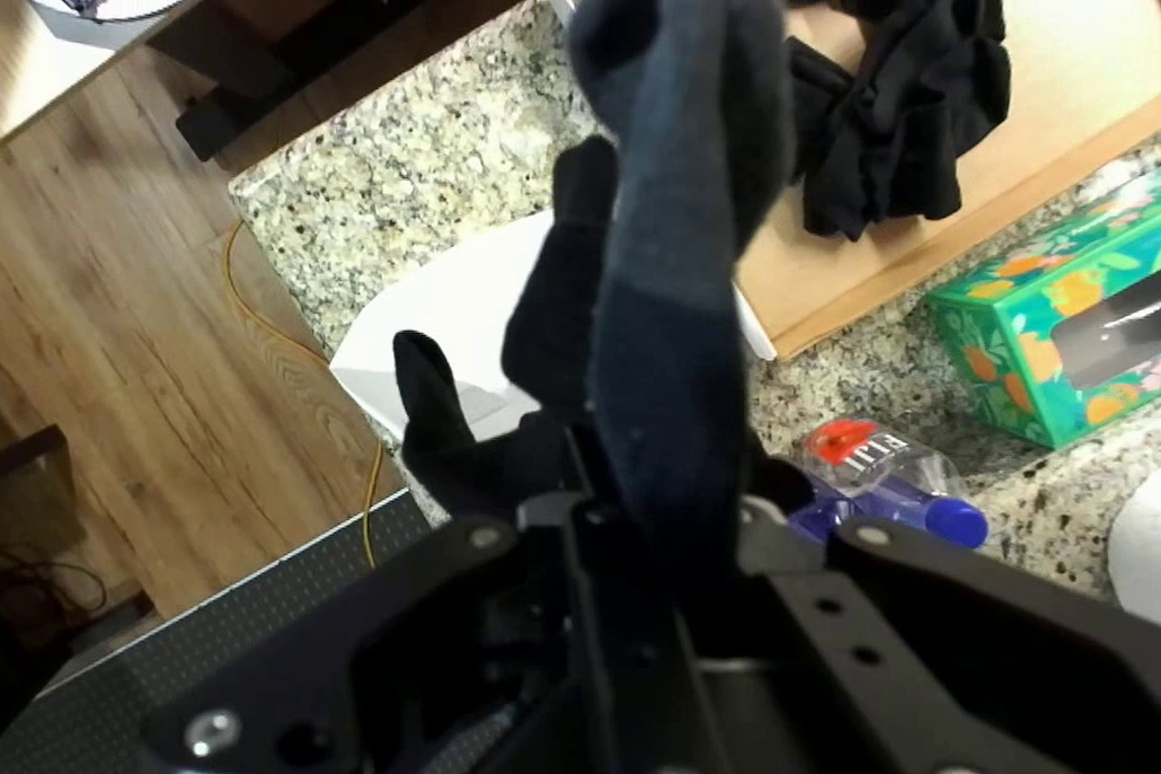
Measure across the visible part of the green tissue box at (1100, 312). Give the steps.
True span: about 14.4 cm
Edges: (1055, 224), (1147, 402)
Span in pixels = sqrt((1147 - 1055)^2 + (402 - 224)^2) = 200 px
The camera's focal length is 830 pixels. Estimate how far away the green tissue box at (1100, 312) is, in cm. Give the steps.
Depth = focal length * true span / span in pixels = 830 * 14.4 / 200 = 59.8 cm
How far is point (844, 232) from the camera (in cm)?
63.1
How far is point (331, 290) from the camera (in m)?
0.654
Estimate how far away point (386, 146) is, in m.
0.631
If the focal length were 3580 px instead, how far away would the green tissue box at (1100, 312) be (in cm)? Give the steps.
Depth = focal length * true span / span in pixels = 3580 * 14.4 / 200 = 257.8 cm
